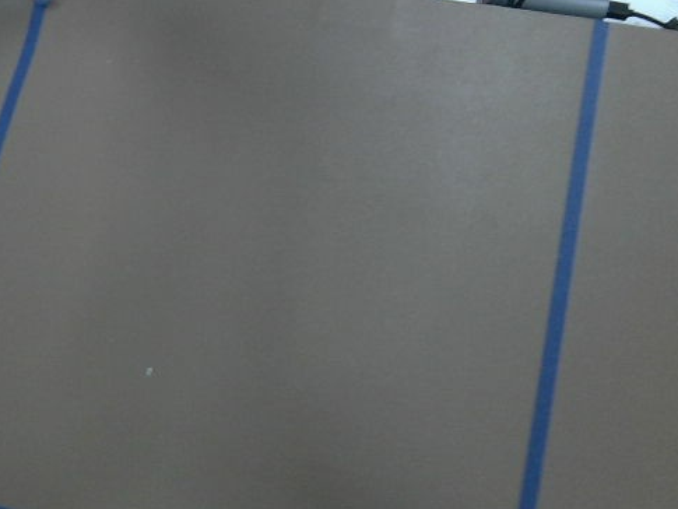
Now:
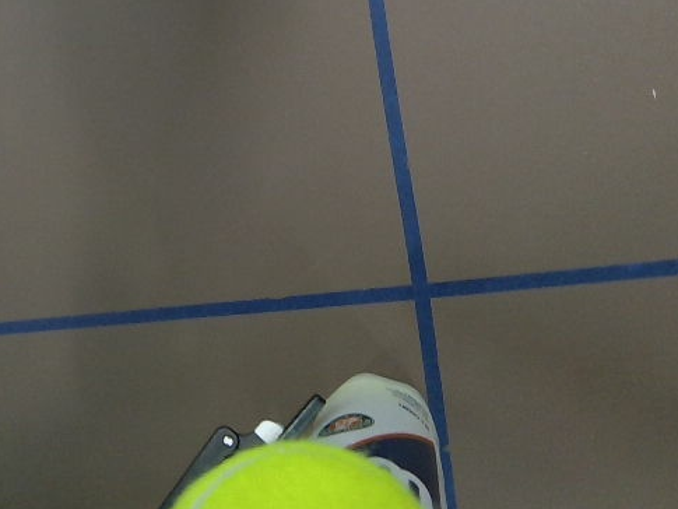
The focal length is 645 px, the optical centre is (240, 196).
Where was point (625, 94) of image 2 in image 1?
[126, 365]
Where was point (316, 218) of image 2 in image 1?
out of view
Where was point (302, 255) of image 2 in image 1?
out of view
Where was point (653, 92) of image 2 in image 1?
[149, 370]
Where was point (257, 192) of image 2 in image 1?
out of view
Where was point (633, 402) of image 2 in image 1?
out of view
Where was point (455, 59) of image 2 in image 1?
[11, 275]
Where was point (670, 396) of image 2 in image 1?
out of view
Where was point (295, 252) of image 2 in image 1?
out of view
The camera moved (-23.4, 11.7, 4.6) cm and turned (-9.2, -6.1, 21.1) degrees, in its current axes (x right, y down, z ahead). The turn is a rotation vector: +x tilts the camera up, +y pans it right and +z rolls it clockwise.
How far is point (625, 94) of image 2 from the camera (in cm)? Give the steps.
Same point in image 1: (126, 365)
Lens distortion: small
Without the rotation = (126, 365) rotated by (9.2, 6.1, -21.1) degrees = (244, 275)
Disparity in x = 244 − 625 = -381 px
Pixels from centre = 244 − 240 = 4 px
Depth = (focal length × move right − pixels from centre × move ahead) / disparity = (645 × (-23.4) − 4 × 4.6) / (-381) = (-15093 − 18.4) / (-381) = -15111.4 / (-381) = 39.7 cm
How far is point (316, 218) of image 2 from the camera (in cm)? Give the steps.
Same point in image 1: out of view, so can't triangulate
Depth by eye ≈ 44.3 cm
